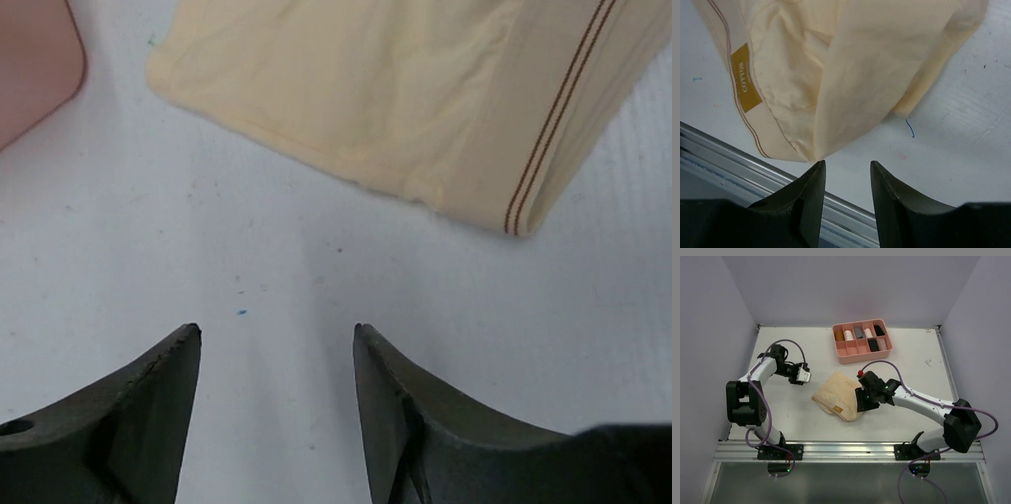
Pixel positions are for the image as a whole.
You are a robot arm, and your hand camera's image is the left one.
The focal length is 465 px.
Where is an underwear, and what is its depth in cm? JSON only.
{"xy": [392, 86], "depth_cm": 20.8}
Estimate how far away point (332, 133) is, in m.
0.219
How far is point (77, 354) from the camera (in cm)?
28.7
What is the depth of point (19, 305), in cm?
30.4
